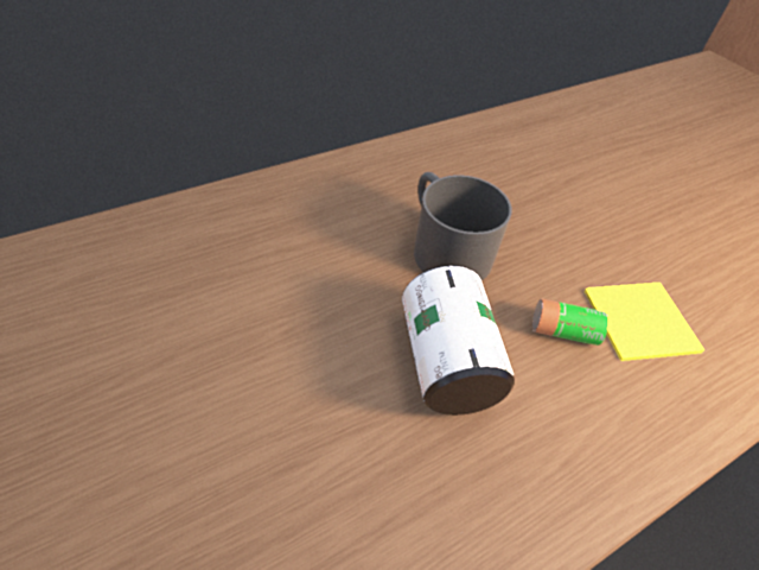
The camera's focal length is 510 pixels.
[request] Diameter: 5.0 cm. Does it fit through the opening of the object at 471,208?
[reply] yes
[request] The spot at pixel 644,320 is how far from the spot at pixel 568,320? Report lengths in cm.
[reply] 9.9
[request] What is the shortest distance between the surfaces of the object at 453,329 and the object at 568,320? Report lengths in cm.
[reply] 5.3
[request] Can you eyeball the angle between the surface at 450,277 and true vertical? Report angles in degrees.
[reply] 87
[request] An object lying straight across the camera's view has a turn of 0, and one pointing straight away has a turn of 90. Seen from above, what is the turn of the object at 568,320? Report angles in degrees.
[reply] 12
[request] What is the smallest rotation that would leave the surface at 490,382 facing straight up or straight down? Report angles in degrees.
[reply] 90
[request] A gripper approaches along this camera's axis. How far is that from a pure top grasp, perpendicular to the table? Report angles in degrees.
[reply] 41
